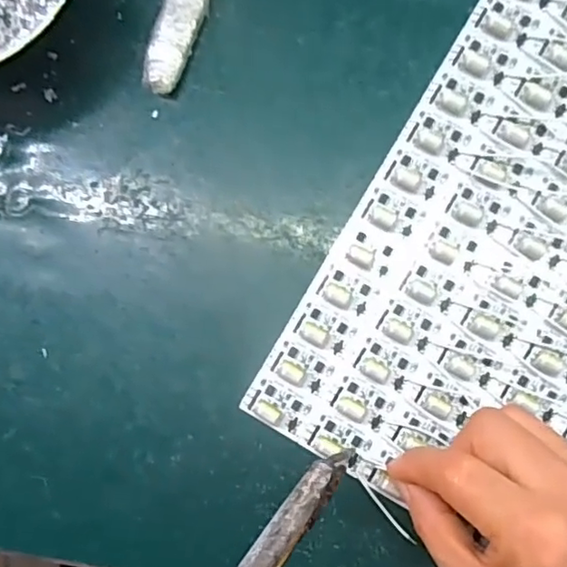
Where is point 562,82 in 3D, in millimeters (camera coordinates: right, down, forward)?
(140, -97, 313)

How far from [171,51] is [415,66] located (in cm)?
12.4

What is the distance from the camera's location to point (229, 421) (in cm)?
29.5

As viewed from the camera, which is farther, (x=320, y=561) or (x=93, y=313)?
(x=93, y=313)

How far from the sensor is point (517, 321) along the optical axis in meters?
0.289

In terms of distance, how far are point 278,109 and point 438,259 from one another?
0.112 meters

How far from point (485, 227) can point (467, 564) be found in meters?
0.162

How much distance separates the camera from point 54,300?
0.320 m

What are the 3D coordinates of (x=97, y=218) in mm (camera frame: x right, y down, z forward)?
(-96, -31, 326)

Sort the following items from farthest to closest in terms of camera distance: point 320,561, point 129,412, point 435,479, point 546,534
1. point 129,412
2. point 320,561
3. point 435,479
4. point 546,534

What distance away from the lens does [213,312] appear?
0.309 meters

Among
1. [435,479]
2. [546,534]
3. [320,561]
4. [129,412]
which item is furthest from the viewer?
[129,412]

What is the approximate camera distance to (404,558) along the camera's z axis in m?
0.273

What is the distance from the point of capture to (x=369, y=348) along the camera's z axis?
0.294 m

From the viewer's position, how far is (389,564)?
27.3cm

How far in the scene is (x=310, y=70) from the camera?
32.8 centimetres

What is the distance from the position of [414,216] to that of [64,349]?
0.630 ft

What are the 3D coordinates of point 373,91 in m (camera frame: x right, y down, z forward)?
(0.047, -0.094, 0.323)

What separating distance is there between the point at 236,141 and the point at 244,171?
16 mm

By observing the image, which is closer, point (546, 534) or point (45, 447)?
point (546, 534)

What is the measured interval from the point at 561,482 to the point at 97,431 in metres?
0.221

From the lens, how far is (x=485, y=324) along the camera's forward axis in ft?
0.931

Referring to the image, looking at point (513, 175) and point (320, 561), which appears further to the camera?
point (513, 175)
